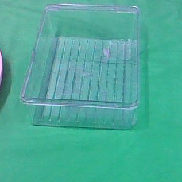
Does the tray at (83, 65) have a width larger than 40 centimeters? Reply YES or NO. NO
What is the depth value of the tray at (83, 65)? 0.538 meters.
